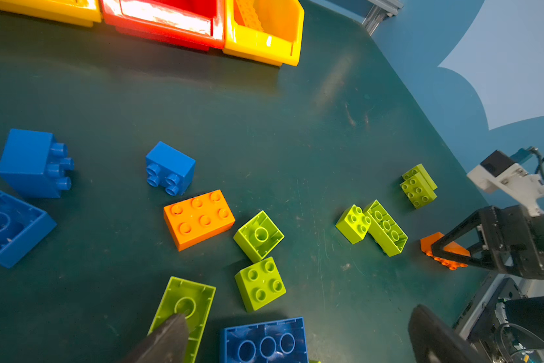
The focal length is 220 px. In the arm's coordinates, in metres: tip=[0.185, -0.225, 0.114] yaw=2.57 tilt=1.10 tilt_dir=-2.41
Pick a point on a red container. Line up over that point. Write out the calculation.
Red container: pixel (171, 10)
Spot straight below the gripper: (235, 327)
Error right in the picture ≈ -0.117 m
Error up in the picture ≈ 0.269 m
Picture right, in the arm's axes = (cos(yaw), sin(yaw)) = (cos(2.57), sin(2.57)) = (-0.841, 0.541)
Picture up, in the arm's axes = (-sin(yaw), cos(yaw)) = (-0.541, -0.841)
Move = error right × picture right + error up × picture up = -0.117 × (-0.841, 0.541) + 0.269 × (-0.541, -0.841) = (-0.047, -0.290) m
New position = tip + move = (0.185, -0.225) + (-0.047, -0.290) = (0.138, -0.515) m
Distance to move = √((-0.047)² + (-0.290)²) = 0.294 m
Lined up before the move (within 0.02 m)? 0.294 ≥ 0.02, so no
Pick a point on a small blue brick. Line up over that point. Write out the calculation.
Small blue brick: pixel (169, 164)
Spot straight below the gripper: (235, 327)
Error right in the picture ≈ -0.073 m
Error up in the picture ≈ 0.103 m
Picture right, in the arm's axes = (cos(yaw), sin(yaw)) = (cos(2.57), sin(2.57)) = (-0.841, 0.541)
Picture up, in the arm's axes = (-sin(yaw), cos(yaw)) = (-0.541, -0.841)
Move = error right × picture right + error up × picture up = -0.073 × (-0.841, 0.541) + 0.103 × (-0.541, -0.841) = (0.006, -0.126) m
New position = tip + move = (0.185, -0.225) + (0.006, -0.126) = (0.191, -0.351) m
Distance to move = √(0.006² + (-0.126)²) = 0.126 m
Lined up before the move (within 0.02 m)? 0.126 ≥ 0.02, so no
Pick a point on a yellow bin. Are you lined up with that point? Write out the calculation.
Yellow bin: pixel (264, 15)
Spot straight below the gripper: (235, 327)
Error right in the picture ≈ -0.016 m, ignoring height (the point only appears right of the landing spot because of the viewpoint)
Error up in the picture ≈ 0.427 m
Picture right, in the arm's axes = (cos(yaw), sin(yaw)) = (cos(2.57), sin(2.57)) = (-0.841, 0.541)
Picture up, in the arm's axes = (-sin(yaw), cos(yaw)) = (-0.541, -0.841)
Move = error right × picture right + error up × picture up = -0.016 × (-0.841, 0.541) + 0.427 × (-0.541, -0.841) = (-0.218, -0.368) m
New position = tip + move = (0.185, -0.225) + (-0.218, -0.368) = (-0.033, -0.593) m
Distance to move = √((-0.218)² + (-0.368)²) = 0.428 m
Lined up (within 0.02 m)? 0.428 ≥ 0.02, so no
